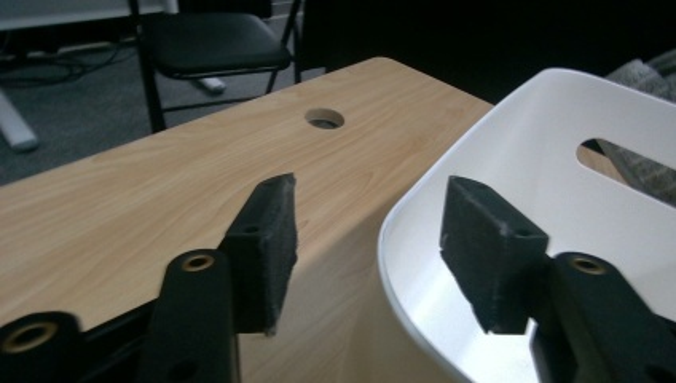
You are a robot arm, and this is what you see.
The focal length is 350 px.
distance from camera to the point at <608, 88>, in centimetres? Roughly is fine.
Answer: 22cm
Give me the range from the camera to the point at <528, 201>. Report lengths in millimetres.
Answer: 279mm
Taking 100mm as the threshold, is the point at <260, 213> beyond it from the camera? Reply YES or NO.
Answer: NO
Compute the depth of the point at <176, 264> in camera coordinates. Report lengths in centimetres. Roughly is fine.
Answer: 7cm
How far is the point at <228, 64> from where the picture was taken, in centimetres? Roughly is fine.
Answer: 92cm
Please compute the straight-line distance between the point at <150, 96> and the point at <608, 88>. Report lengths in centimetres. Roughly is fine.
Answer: 103cm
